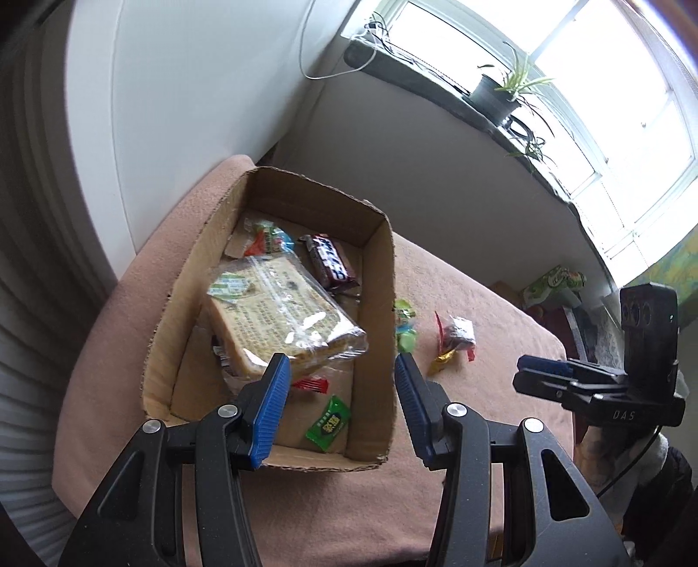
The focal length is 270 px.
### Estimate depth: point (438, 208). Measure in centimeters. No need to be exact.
80 cm

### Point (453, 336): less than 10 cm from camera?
no

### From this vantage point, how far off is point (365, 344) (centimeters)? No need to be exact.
20 cm

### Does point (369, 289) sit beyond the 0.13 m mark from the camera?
yes

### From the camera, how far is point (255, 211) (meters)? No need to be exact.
0.30 m

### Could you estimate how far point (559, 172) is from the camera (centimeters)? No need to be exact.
117 cm

